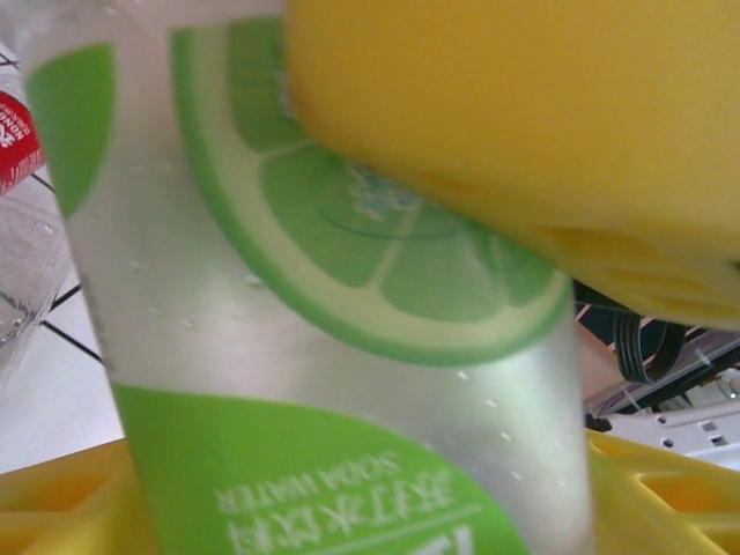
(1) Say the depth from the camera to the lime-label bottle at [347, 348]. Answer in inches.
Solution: about 1.9 in
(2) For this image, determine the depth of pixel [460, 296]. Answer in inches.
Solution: about 1.9 in
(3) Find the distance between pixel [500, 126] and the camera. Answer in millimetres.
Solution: about 31 mm
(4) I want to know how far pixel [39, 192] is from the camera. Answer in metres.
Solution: about 0.346 m
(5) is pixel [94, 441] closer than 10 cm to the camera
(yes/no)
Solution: no
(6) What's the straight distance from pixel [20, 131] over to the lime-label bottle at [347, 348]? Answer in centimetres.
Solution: about 35.3 cm
